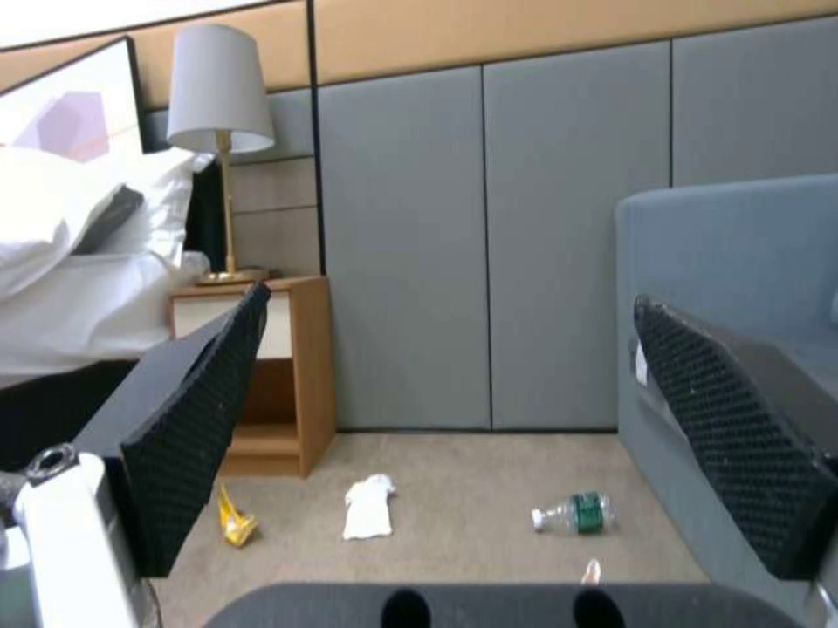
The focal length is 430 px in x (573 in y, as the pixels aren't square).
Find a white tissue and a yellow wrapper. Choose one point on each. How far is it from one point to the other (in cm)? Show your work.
White tissue: pixel (367, 513), depth ≈ 103.0 cm
Yellow wrapper: pixel (236, 524), depth ≈ 98.6 cm
Difference across the image ≈ 30.0 cm
Depth difference = 103.0 − 98.6 = 4.4 cm
Straight-line distance = √(difference across the image² + depth difference²) = √(30.0² + 4.4²) = 30.3 cm
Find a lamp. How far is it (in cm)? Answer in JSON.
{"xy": [219, 114], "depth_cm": 122.3}
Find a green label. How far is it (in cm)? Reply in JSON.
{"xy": [589, 511], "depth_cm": 92.6}
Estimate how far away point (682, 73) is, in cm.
127.3
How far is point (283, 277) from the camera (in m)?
1.490
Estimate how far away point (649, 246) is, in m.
1.154
